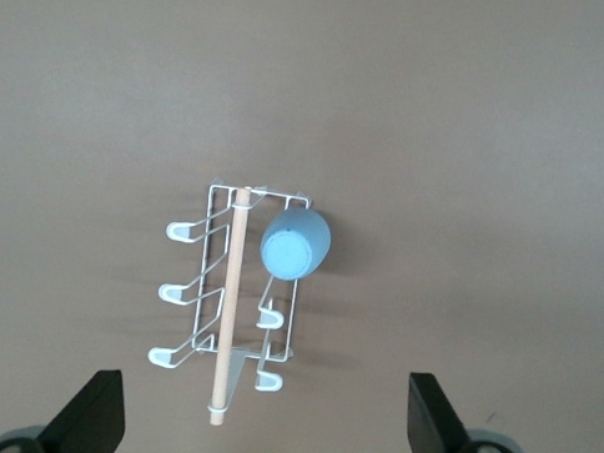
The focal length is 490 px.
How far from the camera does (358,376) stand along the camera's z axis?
2.233ft

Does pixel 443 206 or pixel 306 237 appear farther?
pixel 443 206

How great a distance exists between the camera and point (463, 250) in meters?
0.653

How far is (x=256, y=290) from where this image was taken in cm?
66.8

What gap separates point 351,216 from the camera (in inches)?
25.65

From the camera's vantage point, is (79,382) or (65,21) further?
(79,382)

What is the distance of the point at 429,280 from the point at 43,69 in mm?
594

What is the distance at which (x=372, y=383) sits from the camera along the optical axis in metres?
0.681

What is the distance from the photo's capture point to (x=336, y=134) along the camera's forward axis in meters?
0.638

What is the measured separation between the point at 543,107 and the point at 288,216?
0.368 metres

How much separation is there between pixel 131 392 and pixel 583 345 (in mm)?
637

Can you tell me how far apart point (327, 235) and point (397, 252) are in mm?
119

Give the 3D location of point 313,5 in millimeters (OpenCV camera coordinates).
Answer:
(15, -285, 617)

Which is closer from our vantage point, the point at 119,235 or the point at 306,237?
the point at 306,237

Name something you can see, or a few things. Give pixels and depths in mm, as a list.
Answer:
- holder [231,301]: 490 mm

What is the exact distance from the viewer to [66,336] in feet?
2.253

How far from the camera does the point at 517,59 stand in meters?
0.618

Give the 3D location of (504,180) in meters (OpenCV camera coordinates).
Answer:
(0.268, -0.061, 0.639)
